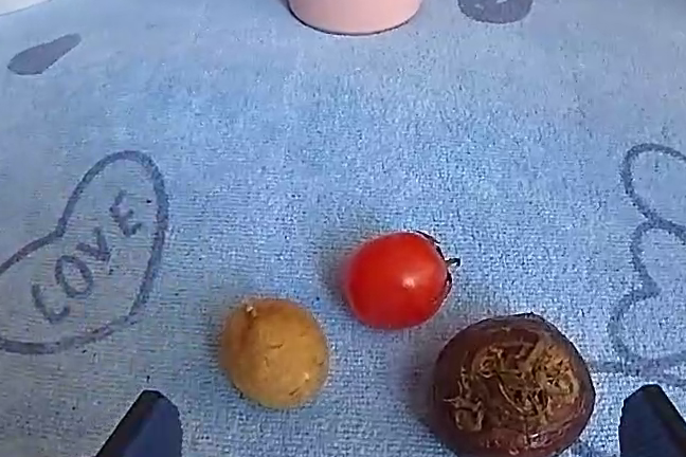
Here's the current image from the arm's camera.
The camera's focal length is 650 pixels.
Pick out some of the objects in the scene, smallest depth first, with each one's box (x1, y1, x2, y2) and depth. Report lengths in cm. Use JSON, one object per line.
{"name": "small brown potato", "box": [219, 298, 329, 409], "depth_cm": 14.6}
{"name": "red cherry tomato", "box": [343, 232, 456, 329], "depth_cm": 16.5}

